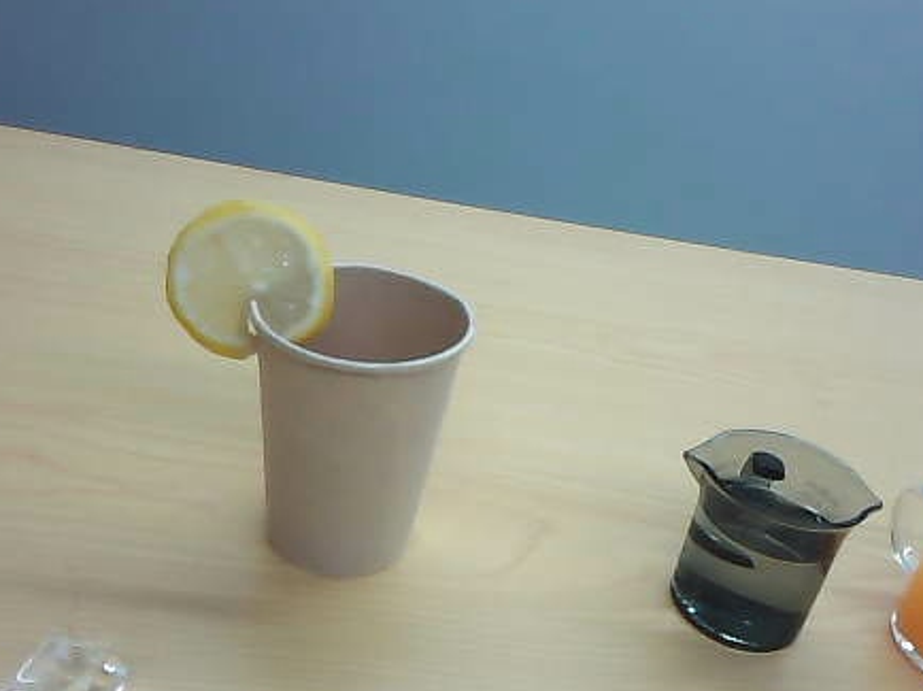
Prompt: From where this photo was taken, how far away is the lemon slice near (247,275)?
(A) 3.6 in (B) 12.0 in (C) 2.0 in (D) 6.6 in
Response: B

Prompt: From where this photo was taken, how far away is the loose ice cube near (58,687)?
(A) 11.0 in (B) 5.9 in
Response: A

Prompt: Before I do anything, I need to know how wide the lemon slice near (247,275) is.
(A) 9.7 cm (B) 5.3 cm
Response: B

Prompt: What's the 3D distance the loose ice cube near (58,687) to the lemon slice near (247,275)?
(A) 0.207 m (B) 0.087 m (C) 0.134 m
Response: C

